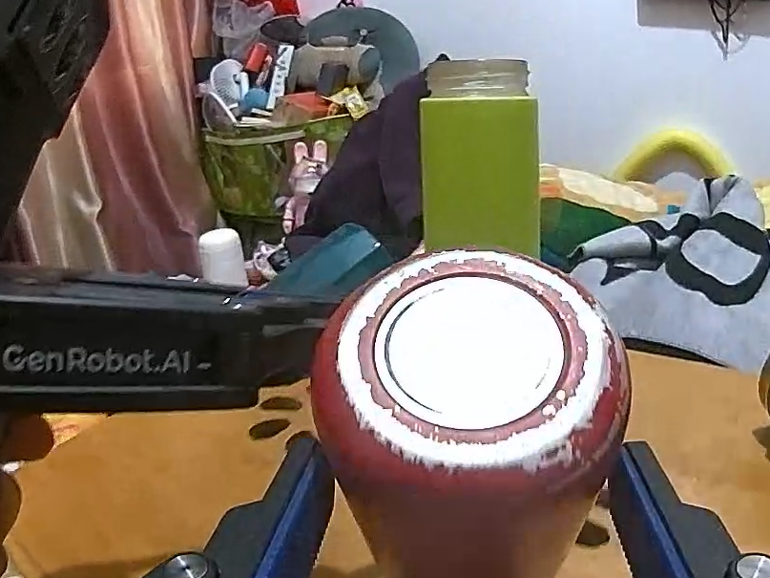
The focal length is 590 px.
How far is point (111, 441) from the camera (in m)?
0.284
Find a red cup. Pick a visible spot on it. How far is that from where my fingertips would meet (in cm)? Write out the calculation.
Where the fingertips would meet: pixel (469, 471), depth ≈ 12.9 cm
Red cup: pixel (469, 439), depth ≈ 8.9 cm
Ahead = object depth - fingertip depth = 8.9 - 12.9 = -4.0 cm
Right of the fingertips ≈ 0.0 cm
Down from the fingertips ≈ -1.6 cm
Straight-line distance = sqrt(ahead^2 + right^2 + down^2) = sqrt((-4.0)^2 + 0.0^2 + (-1.6)^2) = 4.3 cm
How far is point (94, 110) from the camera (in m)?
1.501
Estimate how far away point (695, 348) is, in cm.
45.4
